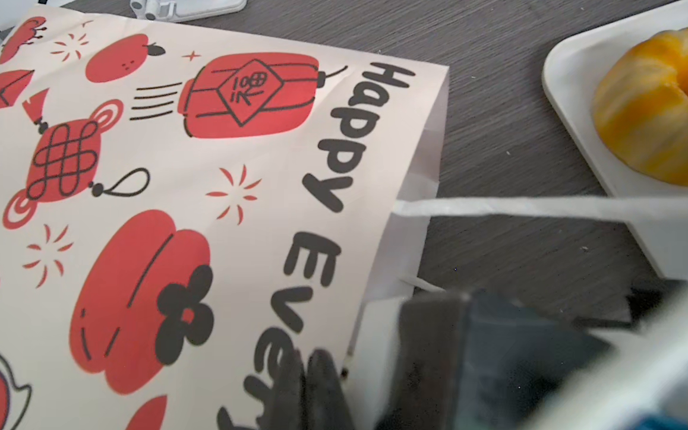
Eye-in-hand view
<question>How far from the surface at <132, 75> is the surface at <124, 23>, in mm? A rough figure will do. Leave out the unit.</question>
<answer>47</answer>
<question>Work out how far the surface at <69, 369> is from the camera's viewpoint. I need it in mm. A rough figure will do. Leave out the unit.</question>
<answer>134</answer>
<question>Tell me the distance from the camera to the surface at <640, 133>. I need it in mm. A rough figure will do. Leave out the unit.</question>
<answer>253</answer>
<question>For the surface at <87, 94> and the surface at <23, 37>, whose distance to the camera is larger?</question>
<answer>surface at <23, 37></answer>
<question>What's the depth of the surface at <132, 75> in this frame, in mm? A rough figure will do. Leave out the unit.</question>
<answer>186</answer>
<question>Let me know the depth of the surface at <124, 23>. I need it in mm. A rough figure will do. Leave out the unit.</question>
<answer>207</answer>
